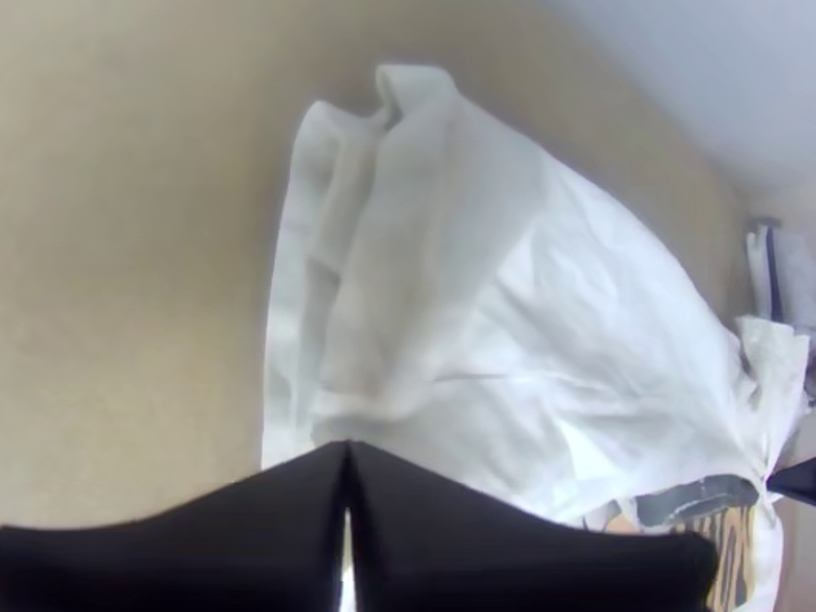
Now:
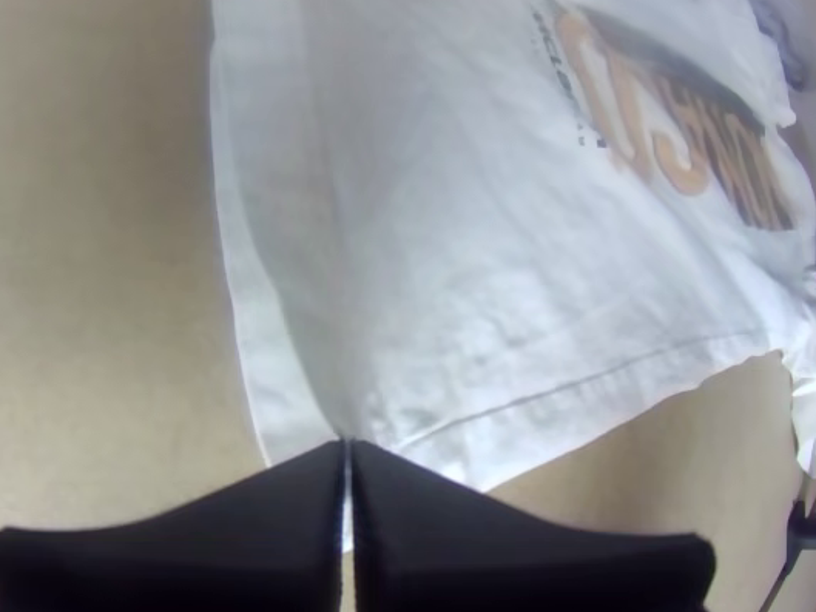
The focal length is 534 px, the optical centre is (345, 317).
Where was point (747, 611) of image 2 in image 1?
out of view
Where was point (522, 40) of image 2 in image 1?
hidden
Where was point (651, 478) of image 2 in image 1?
out of view
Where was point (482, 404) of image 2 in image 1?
out of view
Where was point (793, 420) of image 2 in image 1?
out of view
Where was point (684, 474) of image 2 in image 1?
out of view
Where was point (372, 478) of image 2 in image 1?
on the gripper
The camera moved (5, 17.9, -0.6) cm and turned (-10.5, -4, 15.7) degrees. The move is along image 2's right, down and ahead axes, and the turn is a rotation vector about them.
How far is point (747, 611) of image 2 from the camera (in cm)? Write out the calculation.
In image 1: out of view, so can't triangulate
Depth by eye ≈ 24.4 cm
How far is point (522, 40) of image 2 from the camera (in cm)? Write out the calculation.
In image 1: hidden, so can't triangulate
Depth by eye ≈ 21.5 cm
